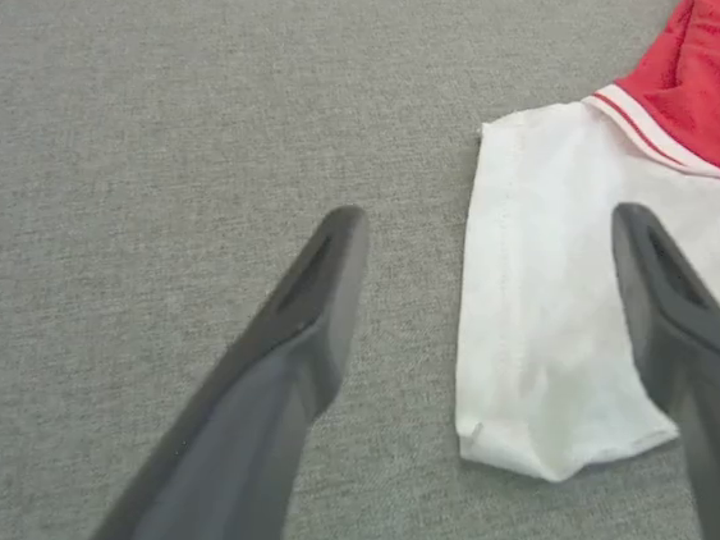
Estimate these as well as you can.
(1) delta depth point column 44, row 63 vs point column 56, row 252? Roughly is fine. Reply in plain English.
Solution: Subtracting the depth of point column 56, row 252 from that of point column 44, row 63 gives 2 inches.
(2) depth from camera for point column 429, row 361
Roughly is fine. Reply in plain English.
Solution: In this image, the depth of point column 429, row 361 is roughly 7 inches.
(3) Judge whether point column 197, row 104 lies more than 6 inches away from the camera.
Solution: Yes
